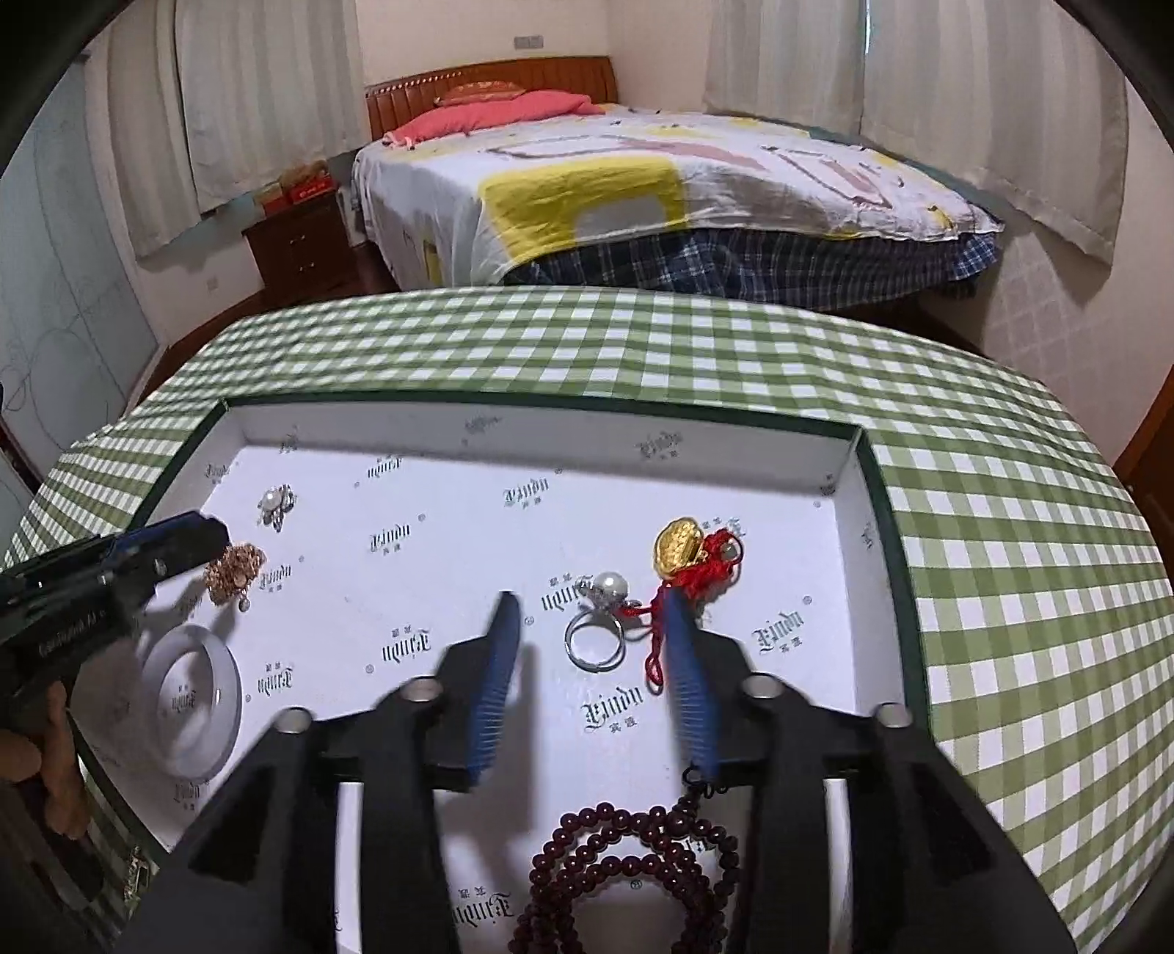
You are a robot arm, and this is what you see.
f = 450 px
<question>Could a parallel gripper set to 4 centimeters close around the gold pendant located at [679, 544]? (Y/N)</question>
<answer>Y</answer>
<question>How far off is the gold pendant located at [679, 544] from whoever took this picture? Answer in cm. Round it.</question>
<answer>Around 15 centimeters</answer>
